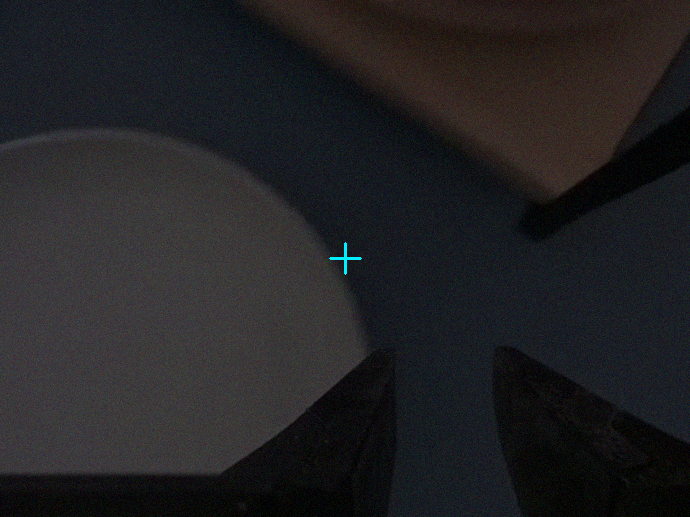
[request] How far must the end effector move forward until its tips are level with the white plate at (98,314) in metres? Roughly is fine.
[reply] 0.08
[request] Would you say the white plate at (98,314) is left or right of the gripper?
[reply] left
